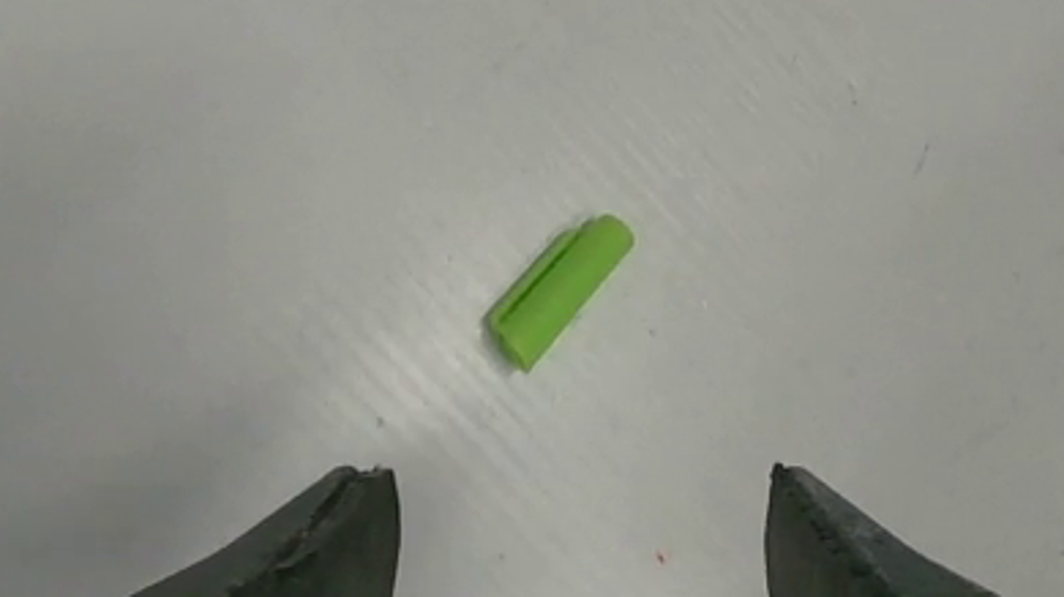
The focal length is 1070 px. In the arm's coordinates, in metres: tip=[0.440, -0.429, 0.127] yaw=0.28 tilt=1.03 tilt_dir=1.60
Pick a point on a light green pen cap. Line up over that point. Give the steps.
Light green pen cap: pixel (585, 254)
Spot straight below the gripper: (416, 484)
Offset right in the image ≈ 0.035 m
Offset up in the image ≈ 0.053 m
Image right, in the arm's axes = (cos(yaw), sin(yaw)) = (cos(0.28), sin(0.28)) = (0.961, 0.276)
Image up, in the arm's axes = (-sin(yaw), cos(yaw)) = (-0.276, 0.961)
Move = offset right * image right + offset up * image up = 0.035 * (0.961, 0.276) + 0.053 * (-0.276, 0.961) = (0.019, 0.061) m
New position = tip + move = (0.440, -0.429) + (0.019, 0.061) = (0.459, -0.368) m
Distance to move = sqrt(0.019^2 + 0.061^2) = 0.064 m
Lined up already (within 0.02 m)? 0.064 >= 0.02, so no
